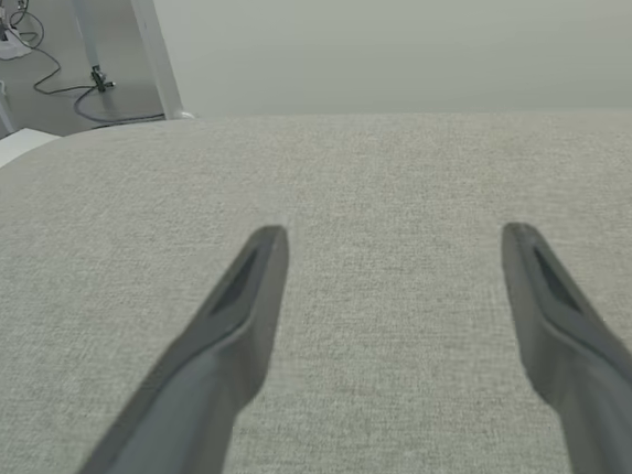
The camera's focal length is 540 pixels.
pixel <459, 460> camera depth (inches) = 7.0
true distance pixel <459, 460> to pixel <142, 273> (inches) = 6.7
lens-to-pixel <71, 96> distance (inches) = 52.0
further back: pixel <47, 96> or pixel <470, 337> = pixel <47, 96>
camera range to pixel <142, 273> (inches) = 10.6
depth reading for pixel <271, 18> (inches) = 22.8
pixel <449, 331> camera range (inches) = 8.5
